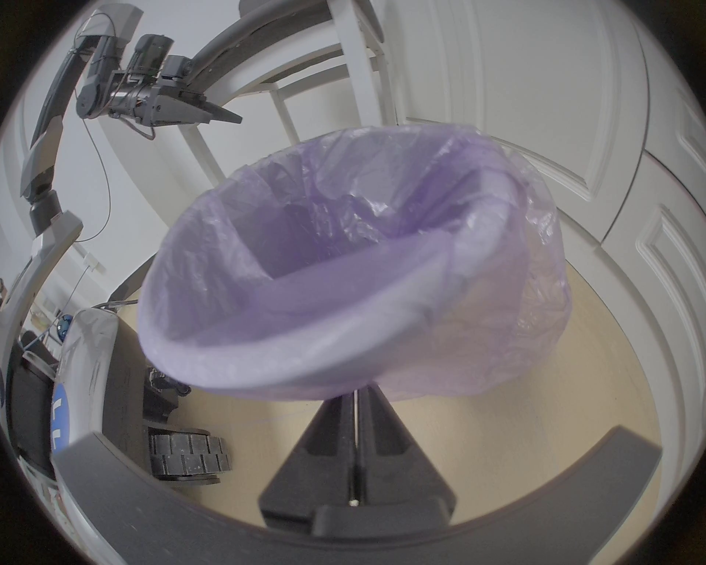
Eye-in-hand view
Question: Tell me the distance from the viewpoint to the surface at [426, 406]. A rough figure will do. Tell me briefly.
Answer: About 8 inches.

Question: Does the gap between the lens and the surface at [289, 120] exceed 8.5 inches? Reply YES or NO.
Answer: YES

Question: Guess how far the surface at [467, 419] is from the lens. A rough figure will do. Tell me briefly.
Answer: Around 7 inches.

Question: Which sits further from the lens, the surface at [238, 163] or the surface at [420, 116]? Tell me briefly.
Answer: The surface at [238, 163] is the more distant one.

